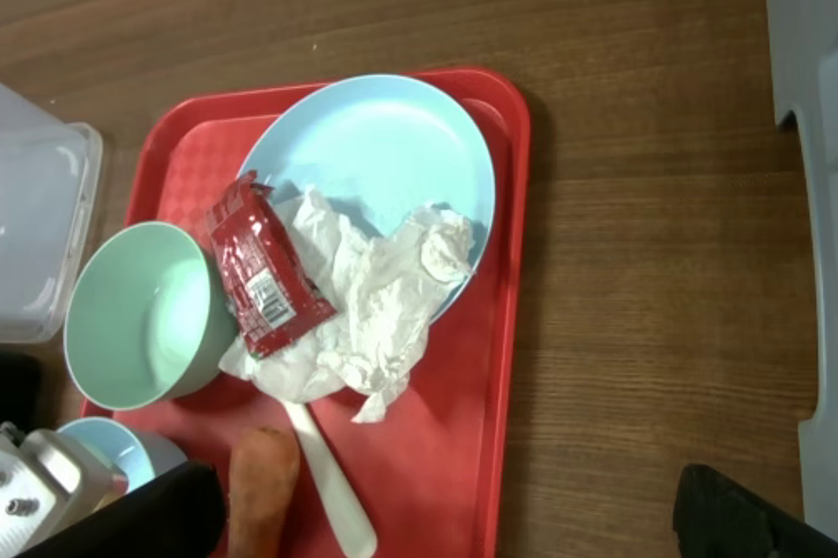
The distance between the camera and the red wrapper at pixel [280, 305] comes out to 0.310m.
The width across the red wrapper at pixel [280, 305] works out to 0.047m.
Weighing the pale blue plate at pixel [377, 140] against the red tray at pixel [422, 458] for camera distance, the nearer is the red tray.
